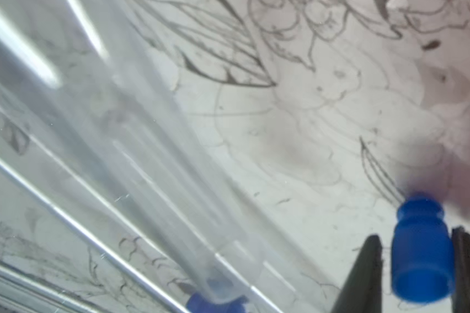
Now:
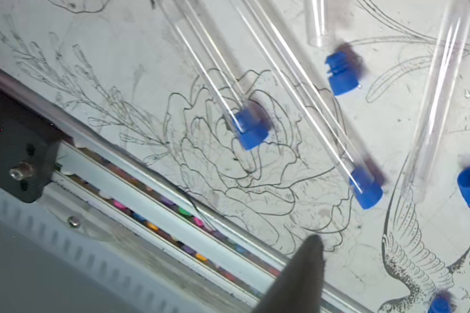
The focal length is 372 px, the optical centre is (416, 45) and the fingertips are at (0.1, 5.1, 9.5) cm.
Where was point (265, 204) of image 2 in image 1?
out of view
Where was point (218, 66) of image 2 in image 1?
[146, 241]
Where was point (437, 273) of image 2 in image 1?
out of view
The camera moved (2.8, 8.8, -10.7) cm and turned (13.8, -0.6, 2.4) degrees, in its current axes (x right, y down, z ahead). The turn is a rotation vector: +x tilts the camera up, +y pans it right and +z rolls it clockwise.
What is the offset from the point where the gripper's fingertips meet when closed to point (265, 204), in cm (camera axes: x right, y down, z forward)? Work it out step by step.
In image 1: out of view, so can't triangulate
Estimated depth: about 25.5 cm
Right of the camera: about -10.4 cm
Down from the camera: about 10.2 cm
Offset = (right, down, depth) - fingertips = (-10.4, 10.2, 25.5) - (0.1, 5.1, 9.5) = (-10.5, 5.1, 16.0) cm
Is that point where the fingertips would close? no
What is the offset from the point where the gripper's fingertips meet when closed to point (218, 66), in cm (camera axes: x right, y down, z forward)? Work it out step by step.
In image 1: (146, 241)
Lens distortion: small
Without the rotation = (146, 241) rotated by (-13.8, 0.6, -2.4) degrees = (114, 387)
Disparity in y = 387 - 66 = 321 px
Pixels from centre = 387 - 45 = 342 px
Depth = (focal length * move down - pixels from centre * move ahead) / disparity = (372 * 8.8 - 342 * (-10.7)) / 321 = (3273.6 - (-3659.4)) / 321 = 6933 / 321 = 21.6 cm
Right of the camera = (x - centre x) * depth / focal length = (218 - 416) * 21.6 / 372 = -11.5 cm
Down from the camera = (y - centre y) * depth / focal length = (66 - 45) * 21.6 / 372 = 1.2 cm
Offset = (right, down, depth) - fingertips = (-11.5, 1.2, 21.6) - (0.1, 5.1, 9.5) = (-11.6, -3.9, 12.1) cm
Is that point where the fingertips would close? no
